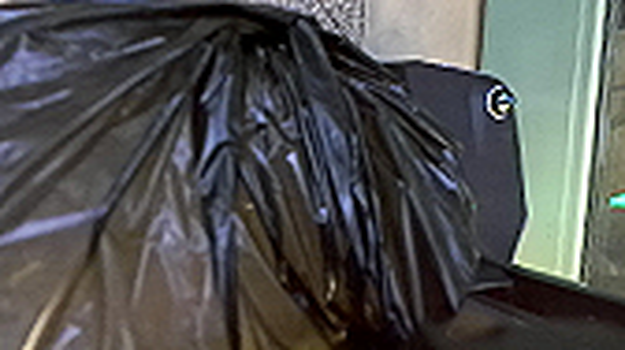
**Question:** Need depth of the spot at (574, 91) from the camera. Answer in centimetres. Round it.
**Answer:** 66 centimetres.

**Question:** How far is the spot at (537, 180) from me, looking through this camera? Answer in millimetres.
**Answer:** 717 millimetres.

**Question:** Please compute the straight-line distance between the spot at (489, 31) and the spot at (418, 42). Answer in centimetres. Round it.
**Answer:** 18 centimetres.

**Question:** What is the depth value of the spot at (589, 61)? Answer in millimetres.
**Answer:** 648 millimetres.

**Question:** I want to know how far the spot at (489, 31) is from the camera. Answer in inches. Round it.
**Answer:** 33 inches.

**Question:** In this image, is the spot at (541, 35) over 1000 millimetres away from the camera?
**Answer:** No.

